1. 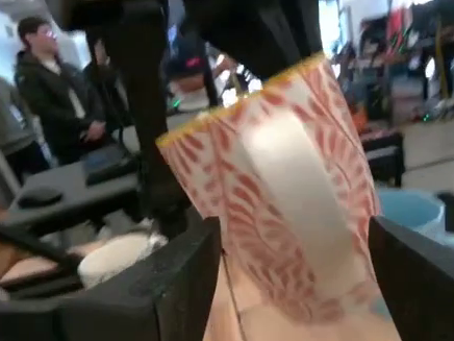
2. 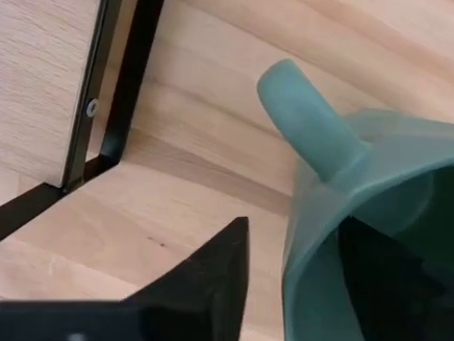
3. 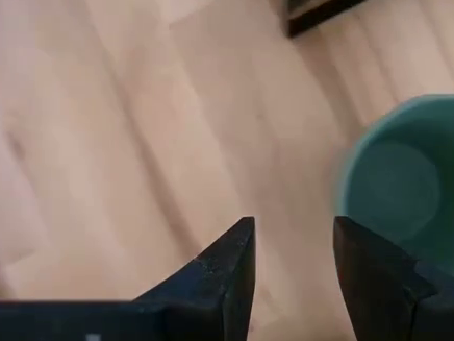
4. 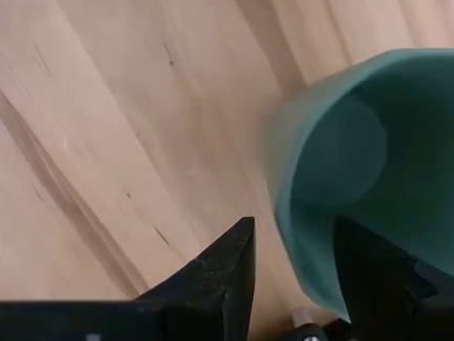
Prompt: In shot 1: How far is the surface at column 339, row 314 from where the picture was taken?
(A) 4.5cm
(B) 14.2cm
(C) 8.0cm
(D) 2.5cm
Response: B

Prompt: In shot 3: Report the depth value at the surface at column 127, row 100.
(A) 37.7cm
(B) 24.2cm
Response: B

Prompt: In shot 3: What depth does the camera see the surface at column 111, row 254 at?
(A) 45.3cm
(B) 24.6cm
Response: B

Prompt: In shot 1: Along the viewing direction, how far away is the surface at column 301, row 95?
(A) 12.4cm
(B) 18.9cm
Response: A

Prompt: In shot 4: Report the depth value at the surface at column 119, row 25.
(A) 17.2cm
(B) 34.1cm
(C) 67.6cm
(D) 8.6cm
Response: A

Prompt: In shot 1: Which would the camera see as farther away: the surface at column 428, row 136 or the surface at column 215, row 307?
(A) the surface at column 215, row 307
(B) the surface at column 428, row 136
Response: B

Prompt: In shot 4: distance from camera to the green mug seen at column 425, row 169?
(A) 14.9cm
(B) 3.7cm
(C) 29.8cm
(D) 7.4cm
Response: A

